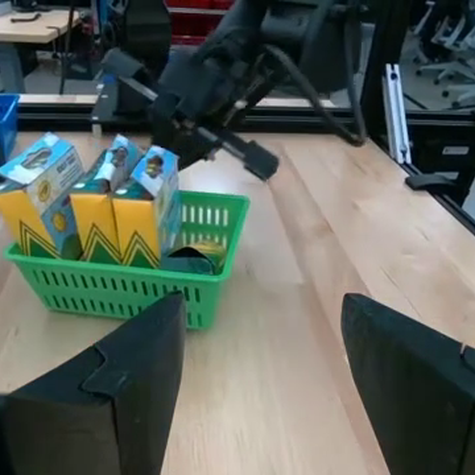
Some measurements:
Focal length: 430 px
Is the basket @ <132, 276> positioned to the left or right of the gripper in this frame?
Relative to the end effector, the basket @ <132, 276> falls on the left.
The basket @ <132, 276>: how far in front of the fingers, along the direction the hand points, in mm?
The along-axis distance from the fingertips to the basket @ <132, 276> works out to 154 mm.
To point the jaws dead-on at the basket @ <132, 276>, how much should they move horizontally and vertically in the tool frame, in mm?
Aligning the claw with the basket @ <132, 276> in the tool frame takes 72 mm left and 59 mm down.
